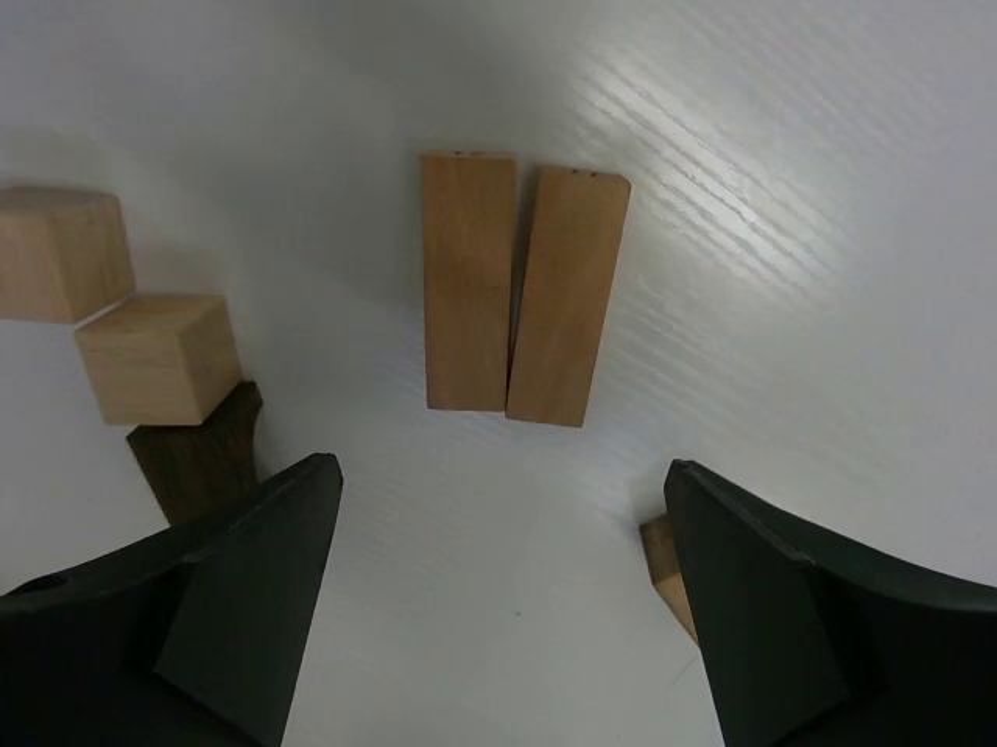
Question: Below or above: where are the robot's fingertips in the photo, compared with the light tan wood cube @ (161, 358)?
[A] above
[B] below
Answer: [B] below

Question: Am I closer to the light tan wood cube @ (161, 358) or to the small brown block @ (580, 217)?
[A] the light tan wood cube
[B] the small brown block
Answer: [B] the small brown block

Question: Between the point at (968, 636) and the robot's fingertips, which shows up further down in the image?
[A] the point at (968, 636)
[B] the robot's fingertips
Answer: [A] the point at (968, 636)

